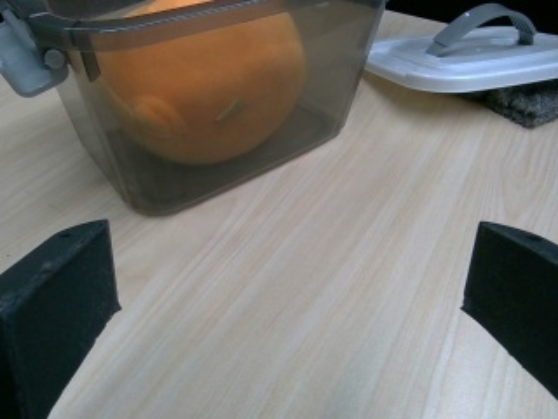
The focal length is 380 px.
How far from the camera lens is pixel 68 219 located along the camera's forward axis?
241mm

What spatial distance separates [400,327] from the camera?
0.20 metres

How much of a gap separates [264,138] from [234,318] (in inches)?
4.82

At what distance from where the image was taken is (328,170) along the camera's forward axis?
0.29 meters

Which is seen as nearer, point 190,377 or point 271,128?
point 190,377

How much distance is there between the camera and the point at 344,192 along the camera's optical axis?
0.903 feet

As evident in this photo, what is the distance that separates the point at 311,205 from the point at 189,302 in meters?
0.11

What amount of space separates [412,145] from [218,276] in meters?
0.20

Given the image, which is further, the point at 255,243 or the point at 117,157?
the point at 255,243

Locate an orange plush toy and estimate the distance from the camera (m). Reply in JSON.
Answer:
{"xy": [210, 86], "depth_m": 0.201}

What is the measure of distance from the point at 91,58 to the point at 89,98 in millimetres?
29

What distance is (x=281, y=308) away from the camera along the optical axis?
0.677 ft

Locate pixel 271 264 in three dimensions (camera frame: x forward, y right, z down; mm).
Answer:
(227, -5, 33)

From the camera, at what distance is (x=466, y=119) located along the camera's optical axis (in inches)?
14.08

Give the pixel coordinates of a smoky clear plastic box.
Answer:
(175, 187)

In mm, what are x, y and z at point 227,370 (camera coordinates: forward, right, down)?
(180, -25, 78)

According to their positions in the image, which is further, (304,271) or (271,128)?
(271,128)

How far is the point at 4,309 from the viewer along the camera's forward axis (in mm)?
54

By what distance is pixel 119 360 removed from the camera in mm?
179
